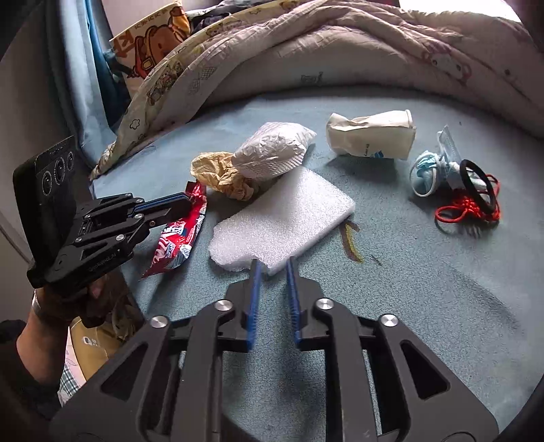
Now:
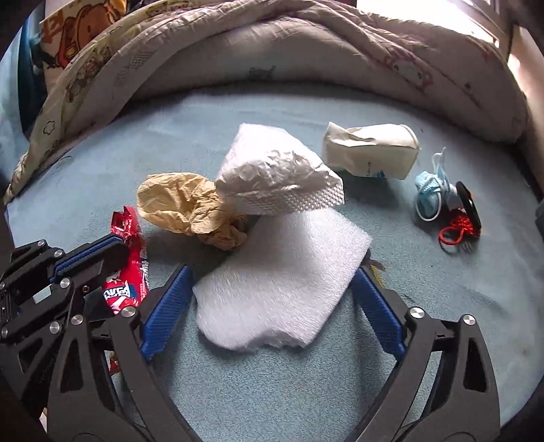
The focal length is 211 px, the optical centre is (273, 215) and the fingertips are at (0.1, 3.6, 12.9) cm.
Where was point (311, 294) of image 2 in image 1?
[286, 236]
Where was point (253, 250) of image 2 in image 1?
[258, 203]
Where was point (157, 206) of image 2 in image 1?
[203, 171]
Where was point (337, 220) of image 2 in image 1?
[327, 188]
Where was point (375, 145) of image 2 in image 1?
[367, 127]
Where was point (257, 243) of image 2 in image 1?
[263, 199]
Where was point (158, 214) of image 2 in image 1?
[203, 174]
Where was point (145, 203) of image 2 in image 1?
[196, 169]
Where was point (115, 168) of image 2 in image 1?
[186, 154]
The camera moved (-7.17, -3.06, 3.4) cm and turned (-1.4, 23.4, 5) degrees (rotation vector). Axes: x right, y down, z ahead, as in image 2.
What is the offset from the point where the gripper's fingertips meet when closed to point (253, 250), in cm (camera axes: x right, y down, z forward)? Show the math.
Match in image 1: (258, 203)
Lens distortion: small
Corrected for the turn = (258, 203) rotated by (1.4, -23.4, -5) degrees = (162, 202)
Disparity in x = 162 − 253 = -91 px
Pixels from centre = 162 − 273 = -111 px
Depth = (focal length × move right − pixels from centre × move ahead) ÷ disparity = (211 × (-7.17) − (-111) × 3.4) ÷ (-91) = (-1512.87 − (-377.4)) ÷ (-91) = -1135.47 ÷ (-91) = 12.5 cm
Right of the camera = (x − centre x) × depth ÷ focal length = (253 − 273) × 12.5 ÷ 211 = -1.2 cm
Down from the camera = (y − centre y) × depth ÷ focal length = (250 − 215) × 12.5 ÷ 211 = 2.1 cm
From the fingertips = (right, down, depth) − fingertips = (-1.2, 2.1, 12.5) − (0.1, 3.6, 12.9) = (-1.3, -1.5, -0.4) cm
Is that point where the fingertips would close? maybe
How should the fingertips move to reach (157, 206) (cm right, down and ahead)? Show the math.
Match in image 1: (203, 171)
Lens distortion: noticeable, but triangulation still works here
Corrected for the turn = (203, 171) rotated by (1.4, -23.4, -5) degrees = (78, 165)
Disparity in x = 78 − 157 = -79 px
Pixels from centre = 78 − 273 = -195 px
Depth = (focal length × move right − pixels from centre × move ahead) ÷ disparity = (211 × (-7.17) − (-195) × 3.4) ÷ (-79) = (-1512.87 − (-663)) ÷ (-79) = -849.87 ÷ (-79) = 10.8 cm
Right of the camera ≈ -6.7 cm
Down from the camera ≈ -0.5 cm
From the fingertips = (right, down, depth) − fingertips = (-6.7, -0.5, 10.8) − (0.1, 3.6, 12.9) = (-6.8, -4.1, -2.1) cm
Is that point where the fingertips would close? no
